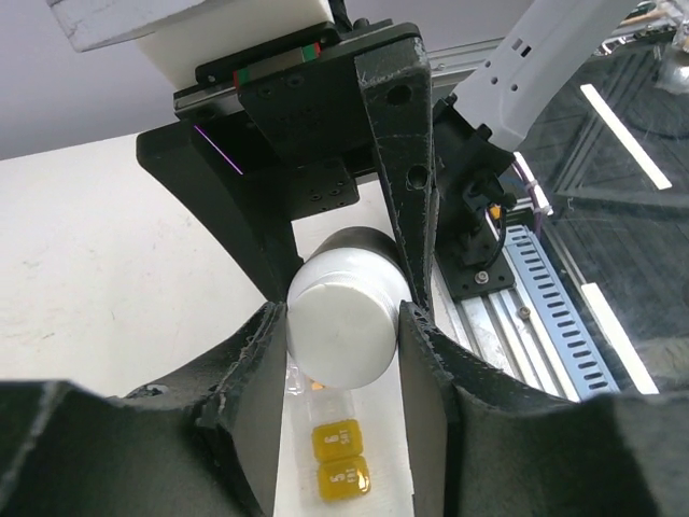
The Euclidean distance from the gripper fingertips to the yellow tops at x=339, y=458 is 24 centimeters.
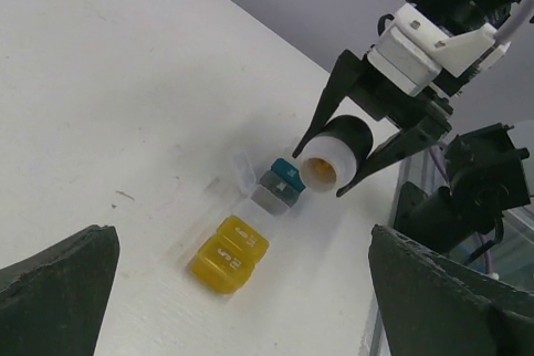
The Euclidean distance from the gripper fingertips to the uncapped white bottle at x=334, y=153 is 23 centimeters.
